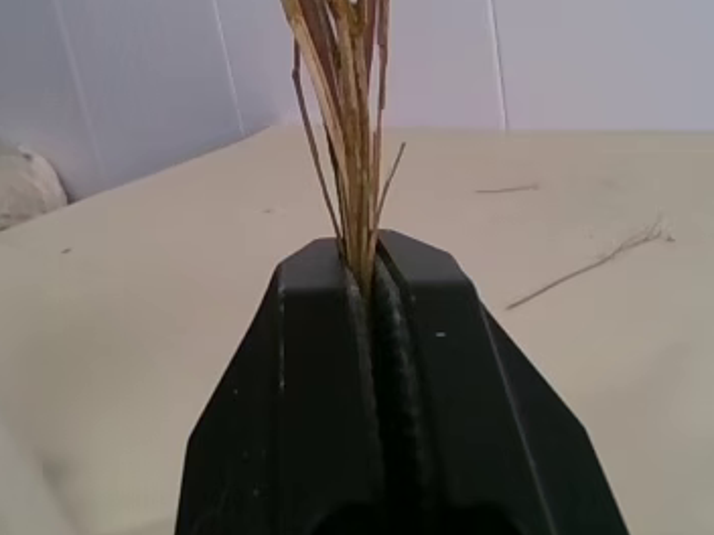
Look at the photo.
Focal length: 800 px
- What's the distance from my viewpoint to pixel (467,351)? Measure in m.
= 0.072
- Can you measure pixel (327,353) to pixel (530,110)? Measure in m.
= 0.721
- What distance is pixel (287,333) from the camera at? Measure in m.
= 0.073
